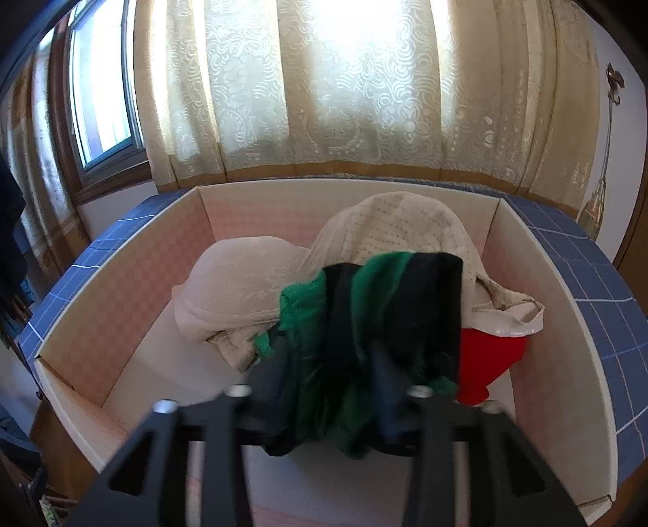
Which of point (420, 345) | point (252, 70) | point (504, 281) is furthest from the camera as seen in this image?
point (252, 70)

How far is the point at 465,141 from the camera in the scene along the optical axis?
37.2 cm

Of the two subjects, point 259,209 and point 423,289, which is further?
point 259,209

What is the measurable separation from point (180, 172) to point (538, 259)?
2.394 ft

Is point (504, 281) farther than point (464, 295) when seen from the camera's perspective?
Yes

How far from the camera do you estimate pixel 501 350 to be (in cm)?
11.9

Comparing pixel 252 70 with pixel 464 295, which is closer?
pixel 464 295

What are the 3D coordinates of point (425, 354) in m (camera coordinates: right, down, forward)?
(0.044, 0.034, 0.103)

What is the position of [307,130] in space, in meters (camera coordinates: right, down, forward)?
(-0.040, -0.294, 0.429)

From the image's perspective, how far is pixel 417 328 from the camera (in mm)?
102

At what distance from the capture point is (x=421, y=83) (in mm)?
311

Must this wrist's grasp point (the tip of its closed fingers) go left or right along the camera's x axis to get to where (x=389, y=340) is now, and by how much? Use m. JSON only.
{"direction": "right", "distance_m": 0.025}

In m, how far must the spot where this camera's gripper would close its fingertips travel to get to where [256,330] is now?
0.068

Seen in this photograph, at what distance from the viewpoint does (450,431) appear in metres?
0.054

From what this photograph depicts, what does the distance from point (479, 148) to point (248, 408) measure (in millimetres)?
531

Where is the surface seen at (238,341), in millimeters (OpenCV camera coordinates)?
(-64, 45, 168)

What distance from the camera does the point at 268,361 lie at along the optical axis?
90 millimetres

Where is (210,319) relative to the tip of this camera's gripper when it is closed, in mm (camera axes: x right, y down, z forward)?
(-86, -7, 36)

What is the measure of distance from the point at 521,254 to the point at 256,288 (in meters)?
0.213

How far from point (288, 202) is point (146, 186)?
662 mm

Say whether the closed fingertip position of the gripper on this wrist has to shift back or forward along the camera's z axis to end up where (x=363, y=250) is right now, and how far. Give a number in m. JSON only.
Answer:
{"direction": "forward", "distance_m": 0.052}

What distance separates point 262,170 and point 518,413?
58.8 centimetres

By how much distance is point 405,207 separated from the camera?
166mm

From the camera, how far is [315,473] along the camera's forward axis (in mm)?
121

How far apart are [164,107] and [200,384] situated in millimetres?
618

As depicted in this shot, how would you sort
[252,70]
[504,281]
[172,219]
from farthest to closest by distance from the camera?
[252,70] > [172,219] > [504,281]

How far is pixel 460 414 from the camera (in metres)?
0.060
